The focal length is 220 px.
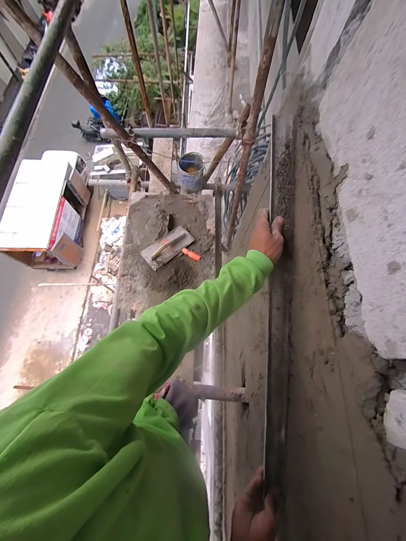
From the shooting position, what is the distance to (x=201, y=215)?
1.521 meters

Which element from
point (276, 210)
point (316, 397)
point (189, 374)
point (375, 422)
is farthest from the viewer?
point (189, 374)

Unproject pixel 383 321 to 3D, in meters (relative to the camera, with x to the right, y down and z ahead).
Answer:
(0.190, 0.053, 0.235)

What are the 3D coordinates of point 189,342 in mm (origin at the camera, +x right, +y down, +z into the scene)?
(-21, 117, 360)

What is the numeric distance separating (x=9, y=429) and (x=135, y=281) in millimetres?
1229

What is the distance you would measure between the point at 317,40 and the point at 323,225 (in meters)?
0.331

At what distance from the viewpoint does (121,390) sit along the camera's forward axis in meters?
0.224

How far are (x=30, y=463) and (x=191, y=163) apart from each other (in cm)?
158.9

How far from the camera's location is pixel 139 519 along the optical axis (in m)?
0.173

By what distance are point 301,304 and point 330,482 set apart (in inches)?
9.38

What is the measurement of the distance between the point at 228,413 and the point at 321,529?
103.4 centimetres

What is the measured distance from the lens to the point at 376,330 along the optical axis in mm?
245

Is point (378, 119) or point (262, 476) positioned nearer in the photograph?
point (378, 119)

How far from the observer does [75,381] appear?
0.686 ft

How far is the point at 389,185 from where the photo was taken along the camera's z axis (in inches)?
9.13

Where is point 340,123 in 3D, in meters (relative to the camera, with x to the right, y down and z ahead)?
(0.195, -0.208, 0.315)

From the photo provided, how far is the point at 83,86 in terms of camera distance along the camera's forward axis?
99.5 cm

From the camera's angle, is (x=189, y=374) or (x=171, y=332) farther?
(x=189, y=374)

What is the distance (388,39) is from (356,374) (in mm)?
364

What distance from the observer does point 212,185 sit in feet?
5.423

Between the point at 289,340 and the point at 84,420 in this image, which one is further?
the point at 289,340

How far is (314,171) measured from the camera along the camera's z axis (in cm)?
36.9

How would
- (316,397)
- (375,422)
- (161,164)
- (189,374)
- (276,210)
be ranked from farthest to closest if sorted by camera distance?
(161,164)
(189,374)
(276,210)
(316,397)
(375,422)
